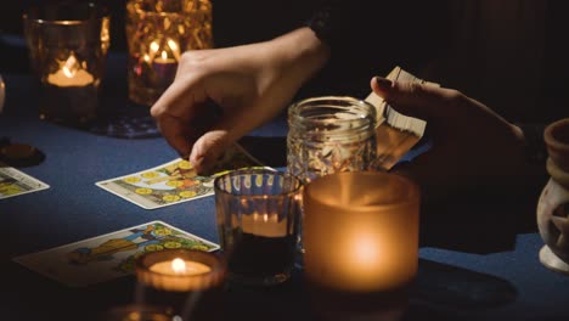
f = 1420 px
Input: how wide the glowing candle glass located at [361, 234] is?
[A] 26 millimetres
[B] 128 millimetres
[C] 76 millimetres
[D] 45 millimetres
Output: C
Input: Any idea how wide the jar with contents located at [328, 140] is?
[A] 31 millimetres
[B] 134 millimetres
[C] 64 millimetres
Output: C
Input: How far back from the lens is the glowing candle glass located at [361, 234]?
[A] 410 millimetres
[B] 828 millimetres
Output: B
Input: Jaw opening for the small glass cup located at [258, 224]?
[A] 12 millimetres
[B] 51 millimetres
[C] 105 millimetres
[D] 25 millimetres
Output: B
